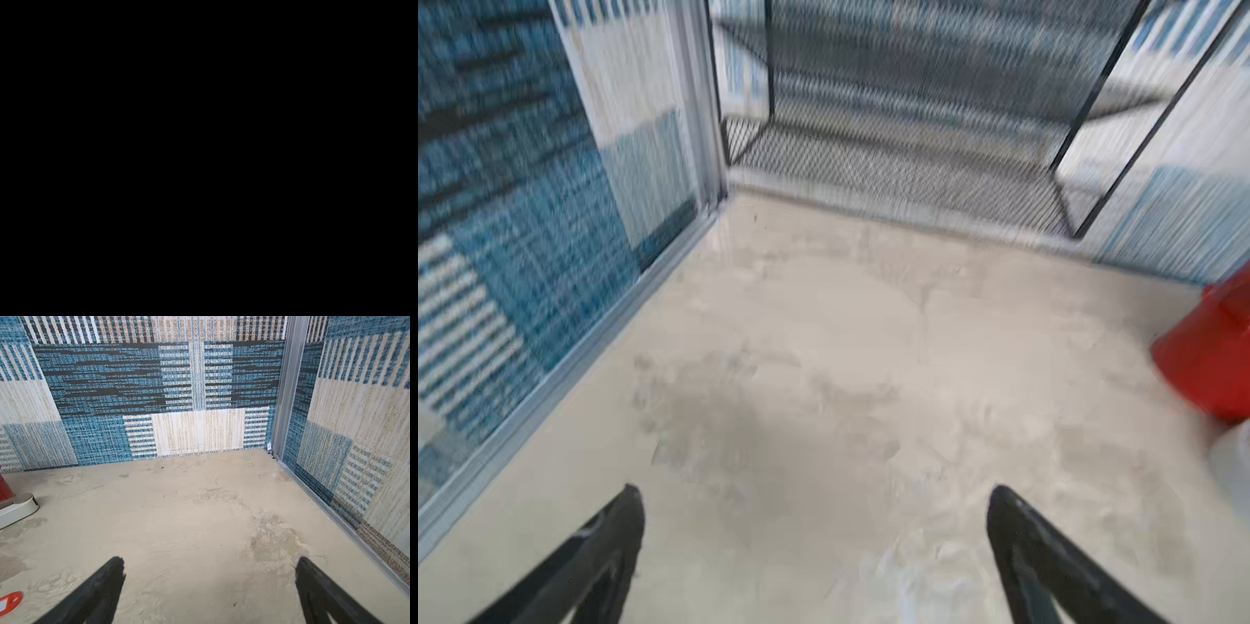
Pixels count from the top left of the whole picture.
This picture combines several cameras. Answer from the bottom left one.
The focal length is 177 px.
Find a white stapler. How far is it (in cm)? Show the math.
Position in the image: (9, 511)
Edges: (4, 500), (13, 523)
Apparent size = √((13 - 4)² + (523 - 500)²) = 25 px
Physical size ≈ 4.3 cm
Distance = focal length · physical size / apparent size = 177 · 4.3 / 25 = 30.4 cm
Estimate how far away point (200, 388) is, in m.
0.450
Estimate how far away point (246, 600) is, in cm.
19.6
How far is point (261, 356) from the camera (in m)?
0.437
